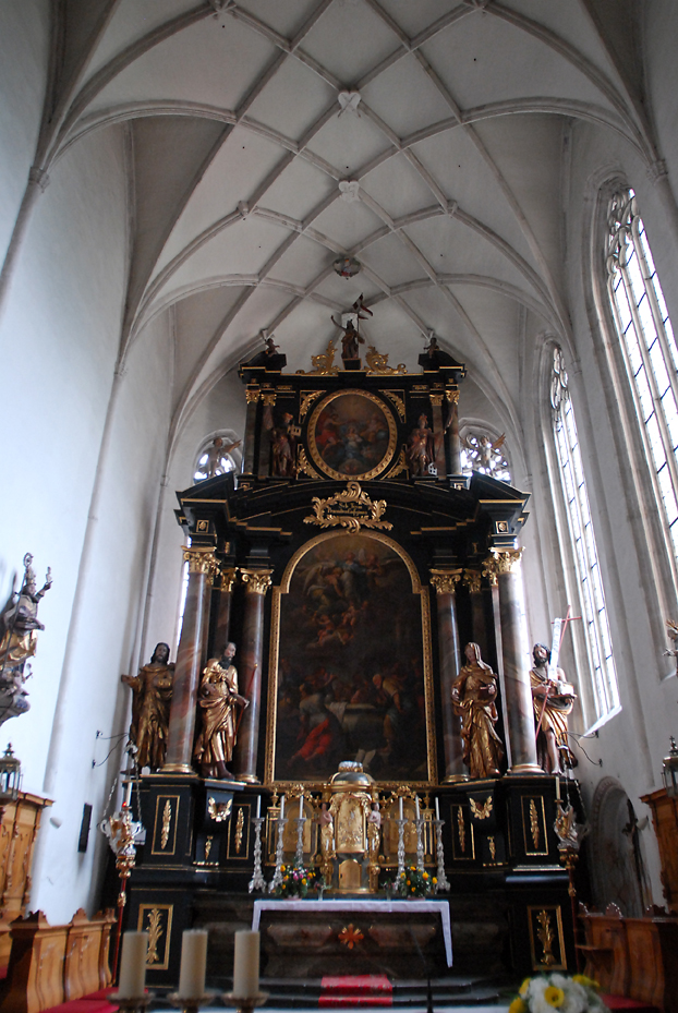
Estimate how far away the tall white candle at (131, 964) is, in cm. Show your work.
Endpoints: (137, 931), (130, 997)
Real size ≈ 25.1 cm
Size in the image = sqrt((137 - 130)^2 + (997 - 931)^2) = 66 px
Focal length ≈ 850 px
Distance = focal length * real size / size in the image = 850 * 25.1 / 66 = 323.3 cm
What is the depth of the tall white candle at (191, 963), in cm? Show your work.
Endpoints: (195, 929), (191, 997)
Real size ≈ 25.1 cm
Size in the image = sqrt((195 - 191)^2 + (997 - 929)^2) = 68 px
Distance = focal length * real size / size in the image = 850 * 25.1 / 68 = 313.8 cm
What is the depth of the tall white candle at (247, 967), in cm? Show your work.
Endpoints: (246, 930), (245, 997)
Real size ≈ 24.9 cm
Size in the image = sqrt((246 - 245)^2 + (997 - 930)^2) = 67 px
Distance = focal length * real size / size in the image = 850 * 24.9 / 67 = 315.9 cm
